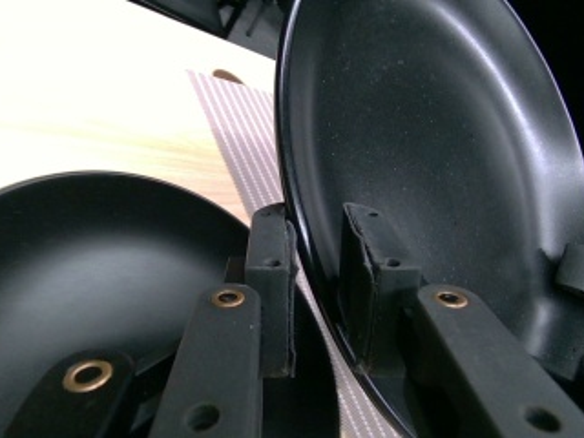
Prompt: Could you estimate how far the surface at (92, 156) is from the camera?
A) 3.4 cm
B) 13.1 cm
C) 25.7 cm
D) 6.7 cm
Response: C

Prompt: How far away does the surface at (475, 322) sit from the point where this was shot?
A) 11.7 cm
B) 6.2 cm
Response: B

Prompt: Give me the range from the camera to the surface at (128, 254).
A) 21.6 cm
B) 8.6 cm
C) 13.6 cm
D) 34.3 cm
Response: A

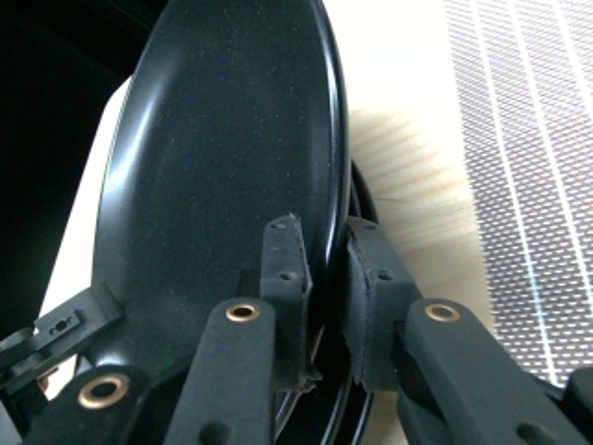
Prompt: Could you estimate how far the surface at (473, 273) is from the camera?
A) 13.4 cm
B) 6.9 cm
Response: A

Prompt: How far away does the surface at (343, 306) sit from the point where this was shot?
A) 17.9 cm
B) 8.8 cm
C) 36.6 cm
D) 4.3 cm
Response: B

Prompt: Give me the range from the camera to the surface at (484, 101).
A) 109.0 cm
B) 15.2 cm
C) 56.5 cm
D) 29.3 cm
Response: B

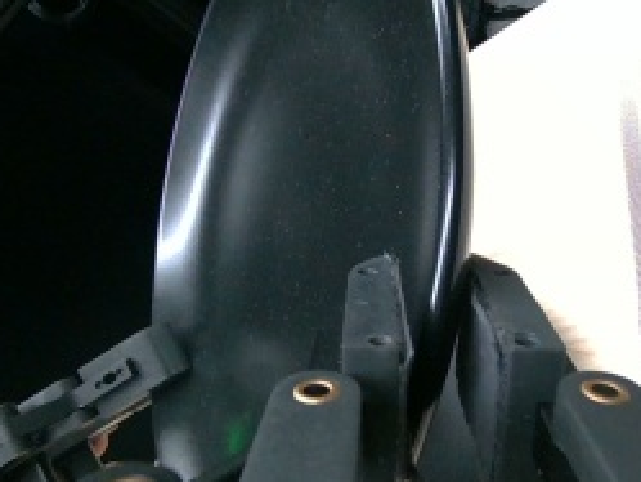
Prompt: Could you estimate how far the surface at (436, 279) is from the camera?
A) 15.8 cm
B) 28.5 cm
C) 8.7 cm
Response: C

Prompt: How far away does the surface at (140, 1) sit from the point where this was shot?
A) 97.1 cm
B) 155.4 cm
C) 60.7 cm
D) 37.9 cm
Response: B

Prompt: Give me the range from the camera to the surface at (552, 230).
A) 50.9 cm
B) 84.0 cm
C) 30.9 cm
Response: C

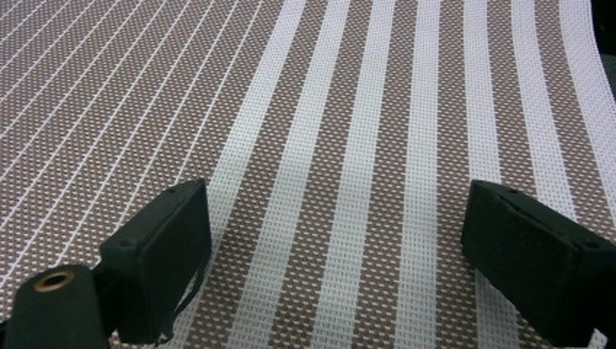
Prompt: Could you estimate how far the surface at (208, 247) is from the camera?
A) 15.6 cm
B) 9.4 cm
C) 5.7 cm
D) 25.7 cm
Response: B

Prompt: How far away does the surface at (26, 236) sit from the point where this was shot?
A) 6.0 cm
B) 10.4 cm
Response: B

Prompt: Give me the range from the camera to the surface at (394, 48).
A) 14.7 cm
B) 21.6 cm
Response: A

